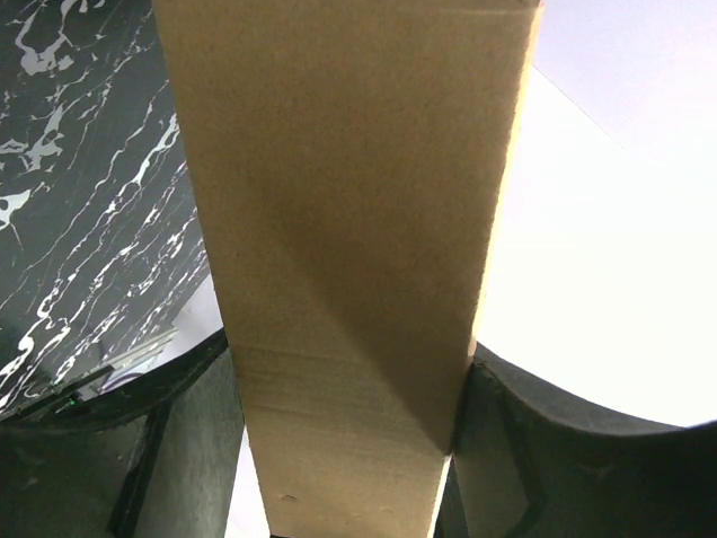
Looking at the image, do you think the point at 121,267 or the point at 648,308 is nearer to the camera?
the point at 121,267

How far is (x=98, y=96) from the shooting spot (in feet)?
0.738

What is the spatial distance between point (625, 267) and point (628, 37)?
387 millimetres

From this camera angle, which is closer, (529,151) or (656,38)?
(656,38)

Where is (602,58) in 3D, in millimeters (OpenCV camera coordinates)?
(345, -298, 625)

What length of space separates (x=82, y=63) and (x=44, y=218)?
0.336 ft

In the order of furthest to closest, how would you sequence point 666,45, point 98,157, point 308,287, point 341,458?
point 666,45 → point 98,157 → point 341,458 → point 308,287

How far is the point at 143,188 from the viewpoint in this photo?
335mm

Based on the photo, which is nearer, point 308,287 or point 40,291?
point 308,287

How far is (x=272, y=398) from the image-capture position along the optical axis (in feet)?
0.371

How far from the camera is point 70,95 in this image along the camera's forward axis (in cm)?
20.9

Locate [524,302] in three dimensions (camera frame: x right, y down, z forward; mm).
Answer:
(298, 61, 794)

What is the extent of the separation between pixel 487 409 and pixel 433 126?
0.053m

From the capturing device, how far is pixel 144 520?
66 mm

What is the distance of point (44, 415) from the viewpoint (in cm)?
47.8

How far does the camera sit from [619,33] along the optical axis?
0.564 m

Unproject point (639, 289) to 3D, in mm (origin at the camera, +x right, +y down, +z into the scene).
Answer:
(497, 36, 781)

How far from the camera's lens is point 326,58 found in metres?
0.066

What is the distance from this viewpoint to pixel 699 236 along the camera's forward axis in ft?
2.516

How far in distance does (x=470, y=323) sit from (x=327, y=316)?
0.030 m

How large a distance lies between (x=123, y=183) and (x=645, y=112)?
2.340 ft

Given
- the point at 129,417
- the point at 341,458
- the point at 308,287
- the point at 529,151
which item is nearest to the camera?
the point at 129,417
